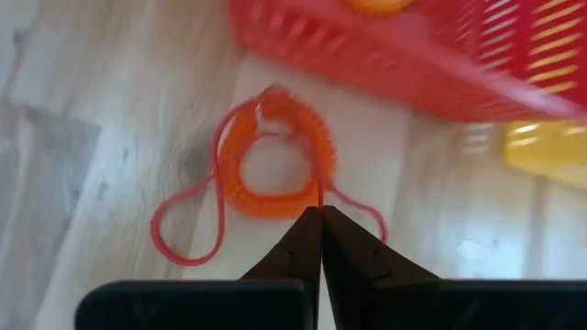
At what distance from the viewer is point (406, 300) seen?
0.141 feet

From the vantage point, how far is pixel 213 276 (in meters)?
0.120

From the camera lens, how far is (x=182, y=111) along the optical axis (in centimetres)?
12.2

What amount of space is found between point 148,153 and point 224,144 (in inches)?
1.17

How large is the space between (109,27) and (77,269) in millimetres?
93

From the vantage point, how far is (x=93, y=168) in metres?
0.111

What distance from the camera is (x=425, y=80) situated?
0.107 m

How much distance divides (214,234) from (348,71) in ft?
0.284

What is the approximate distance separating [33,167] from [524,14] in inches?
8.74

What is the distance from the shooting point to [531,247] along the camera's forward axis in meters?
0.169

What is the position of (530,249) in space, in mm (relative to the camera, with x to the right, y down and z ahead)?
(135, 47, 169)

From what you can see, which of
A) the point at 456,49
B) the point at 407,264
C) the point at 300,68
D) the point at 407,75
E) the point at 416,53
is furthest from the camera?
the point at 456,49

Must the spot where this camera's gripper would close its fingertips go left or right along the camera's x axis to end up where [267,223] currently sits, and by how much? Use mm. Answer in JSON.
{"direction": "left", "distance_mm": 22}

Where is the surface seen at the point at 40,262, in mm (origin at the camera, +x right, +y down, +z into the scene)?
(-91, 34, 104)

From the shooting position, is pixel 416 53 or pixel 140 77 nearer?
pixel 416 53

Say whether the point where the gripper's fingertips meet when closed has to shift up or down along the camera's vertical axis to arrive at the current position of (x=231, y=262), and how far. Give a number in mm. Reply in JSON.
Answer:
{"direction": "down", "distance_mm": 20}

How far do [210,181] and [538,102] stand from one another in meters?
0.123

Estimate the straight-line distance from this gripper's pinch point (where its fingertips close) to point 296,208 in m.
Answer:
0.019

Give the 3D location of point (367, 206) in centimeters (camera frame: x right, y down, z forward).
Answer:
(3.4, 1.9, 14.2)

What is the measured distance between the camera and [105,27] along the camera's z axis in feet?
0.380

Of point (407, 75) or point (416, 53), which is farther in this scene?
point (407, 75)

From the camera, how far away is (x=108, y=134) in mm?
113

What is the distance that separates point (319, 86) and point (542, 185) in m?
0.148

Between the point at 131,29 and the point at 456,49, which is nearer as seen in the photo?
the point at 131,29

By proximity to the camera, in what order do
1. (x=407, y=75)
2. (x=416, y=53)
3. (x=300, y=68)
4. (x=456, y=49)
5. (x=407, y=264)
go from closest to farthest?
1. (x=407, y=264)
2. (x=416, y=53)
3. (x=407, y=75)
4. (x=300, y=68)
5. (x=456, y=49)

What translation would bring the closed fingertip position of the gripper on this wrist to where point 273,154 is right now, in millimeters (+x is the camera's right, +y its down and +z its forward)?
(-19, -25, 19)

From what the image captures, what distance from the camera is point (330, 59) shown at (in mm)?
112
